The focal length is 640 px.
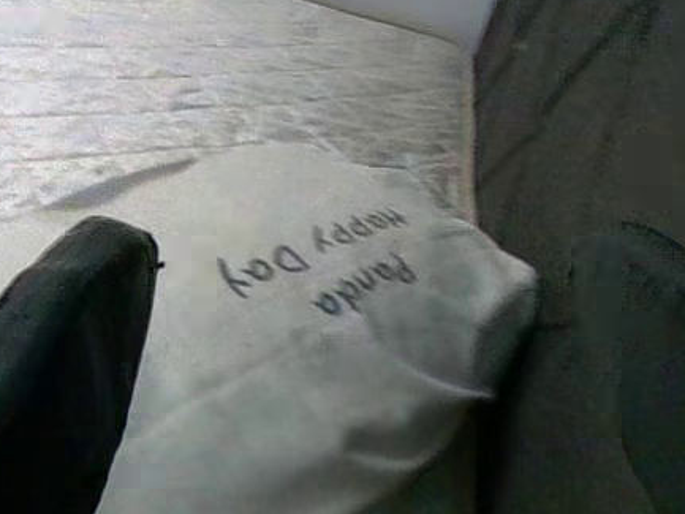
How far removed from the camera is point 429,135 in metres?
0.947

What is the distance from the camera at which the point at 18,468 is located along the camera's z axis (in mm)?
62

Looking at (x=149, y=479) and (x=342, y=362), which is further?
(x=342, y=362)

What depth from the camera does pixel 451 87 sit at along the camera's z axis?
1.096 m

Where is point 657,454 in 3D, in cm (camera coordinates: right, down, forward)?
(4.0, 2.5, 8.6)

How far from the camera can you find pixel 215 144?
79.1 cm

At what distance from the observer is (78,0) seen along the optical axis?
100.9 centimetres

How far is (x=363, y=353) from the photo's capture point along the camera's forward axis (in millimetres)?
376

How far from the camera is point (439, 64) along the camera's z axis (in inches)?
45.80

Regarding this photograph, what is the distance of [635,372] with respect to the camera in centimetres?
9.0

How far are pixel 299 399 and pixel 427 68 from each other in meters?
0.910

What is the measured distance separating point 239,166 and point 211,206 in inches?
3.86

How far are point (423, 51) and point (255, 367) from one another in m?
0.984

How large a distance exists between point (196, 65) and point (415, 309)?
0.662 metres

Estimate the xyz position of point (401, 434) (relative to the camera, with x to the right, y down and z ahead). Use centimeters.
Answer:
(3.2, 9.9, 37.3)

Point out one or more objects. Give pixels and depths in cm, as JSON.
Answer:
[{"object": "pillow", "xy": [318, 351], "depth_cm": 36.1}]

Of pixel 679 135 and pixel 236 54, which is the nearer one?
pixel 679 135

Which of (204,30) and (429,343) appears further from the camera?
(204,30)
